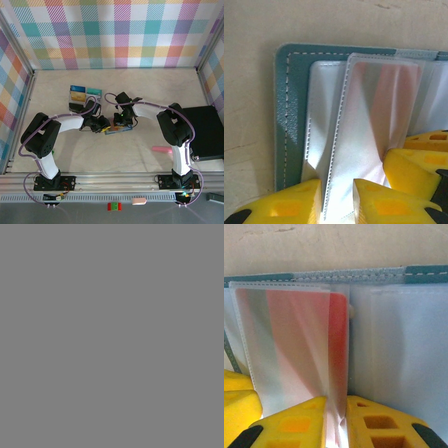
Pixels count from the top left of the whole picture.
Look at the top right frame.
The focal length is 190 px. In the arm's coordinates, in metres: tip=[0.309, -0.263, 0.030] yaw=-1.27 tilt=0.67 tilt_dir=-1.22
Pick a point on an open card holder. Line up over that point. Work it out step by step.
Open card holder: at (287, 121)
Going straight down, the gripper lands at: (329, 182)
Gap right in the picture ≈ -0.018 m
Gap up in the picture ≈ 0.039 m
Picture right, in the arm's axes = (cos(yaw), sin(yaw)) = (cos(-1.27), sin(-1.27)) = (0.296, -0.955)
Picture up, in the arm's axes = (-sin(yaw), cos(yaw)) = (0.955, 0.296)
Move = gap right × picture right + gap up × picture up = -0.018 × (0.296, -0.955) + 0.039 × (0.955, 0.296) = (0.032, 0.029) m
Target = tip + move = (0.309, -0.263) + (0.032, 0.029) = (0.341, -0.234) m
Length of the move = √(0.032² + 0.029²) = 0.043 m
Lined up to begin with (within 0.02 m)? 0.043 ≥ 0.02, so no
